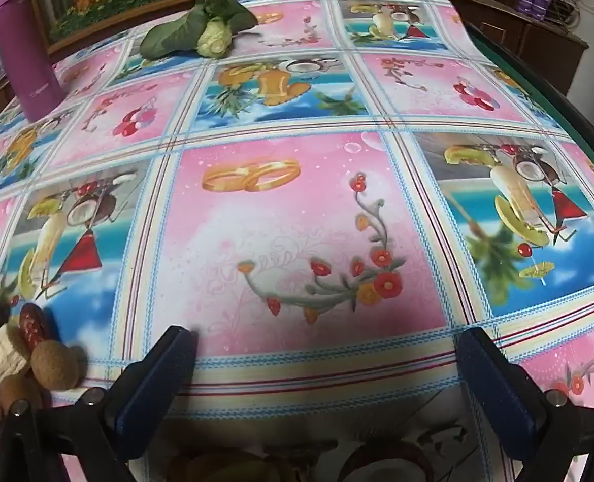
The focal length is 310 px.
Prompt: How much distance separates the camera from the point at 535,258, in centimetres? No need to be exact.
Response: Roughly 13 centimetres.

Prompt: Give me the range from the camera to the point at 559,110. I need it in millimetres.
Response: It's about 217 millimetres away.

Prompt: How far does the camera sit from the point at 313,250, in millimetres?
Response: Approximately 138 millimetres.

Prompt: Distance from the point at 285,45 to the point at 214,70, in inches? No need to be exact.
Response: roughly 4 inches

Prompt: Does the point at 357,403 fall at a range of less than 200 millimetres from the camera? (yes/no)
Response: Yes.

